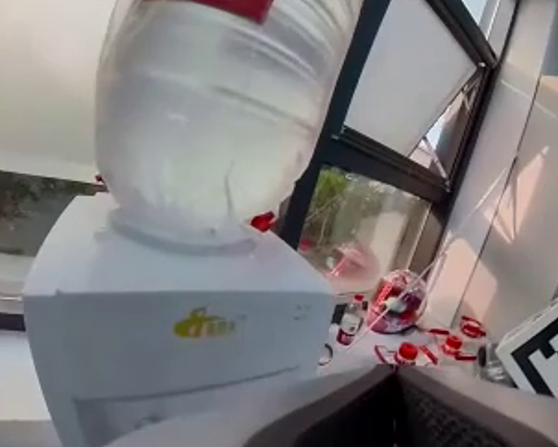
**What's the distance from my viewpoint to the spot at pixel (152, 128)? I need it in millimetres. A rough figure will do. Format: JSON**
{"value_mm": 232}

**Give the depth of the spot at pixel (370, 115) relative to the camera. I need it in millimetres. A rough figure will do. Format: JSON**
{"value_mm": 1008}

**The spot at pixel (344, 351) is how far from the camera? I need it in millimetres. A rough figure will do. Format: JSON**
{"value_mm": 923}

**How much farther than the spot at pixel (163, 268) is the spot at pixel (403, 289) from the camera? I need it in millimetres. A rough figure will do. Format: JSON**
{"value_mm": 815}

